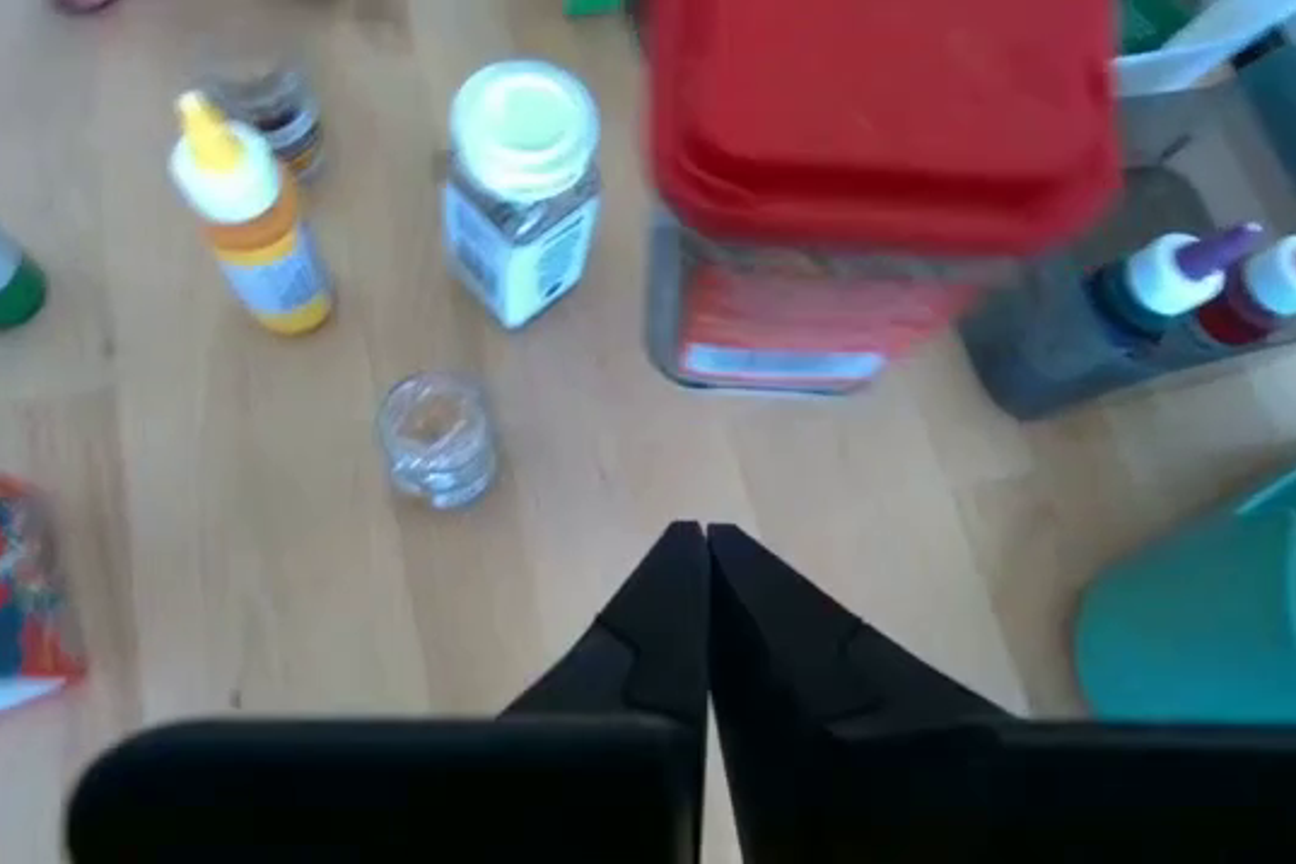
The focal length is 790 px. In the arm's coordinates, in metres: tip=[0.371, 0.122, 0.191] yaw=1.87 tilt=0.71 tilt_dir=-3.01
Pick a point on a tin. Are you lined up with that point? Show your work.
Tin: pixel (882, 191)
Going straight down, the gripper lands at: (585, 647)
Error right in the image ≈ 0.007 m
Error up in the image ≈ 0.028 m
Image right, in the arm's axes = (cos(yaw), sin(yaw)) = (cos(1.87), sin(1.87)) = (-0.295, 0.956)
Image up, in the arm's axes = (-sin(yaw), cos(yaw)) = (-0.956, -0.295)
Move = error right · image right + error up · image up = 0.007 · (-0.295, 0.956) + 0.028 · (-0.956, -0.295) = (-0.029, -0.002) m
Target = tip + move = (0.371, 0.122) + (-0.029, -0.002) = (0.342, 0.120) m
Distance to move = √((-0.029)² + (-0.002)²) = 0.029 m
Lined up (within 0.02 m)? 0.029 ≥ 0.02, so no
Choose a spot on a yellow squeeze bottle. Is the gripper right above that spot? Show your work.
Yellow squeeze bottle: pixel (254, 225)
Going straight down, the gripper lands at: (585, 647)
Error right in the image ≈ -0.116 m
Error up in the image ≈ 0.122 m
Image right, in the arm's axes = (cos(yaw), sin(yaw)) = (cos(1.87), sin(1.87)) = (-0.295, 0.956)
Image up, in the arm's axes = (-sin(yaw), cos(yaw)) = (-0.956, -0.295)
Move = error right · image right + error up · image up = -0.116 · (-0.295, 0.956) + 0.122 · (-0.956, -0.295) = (-0.082, -0.147) m
Target = tip + move = (0.371, 0.122) + (-0.082, -0.147) = (0.289, -0.025) m
Distance to move = √((-0.082)² + (-0.147)²) = 0.168 m
Lined up (within 0.02 m)? 0.168 ≥ 0.02, so no
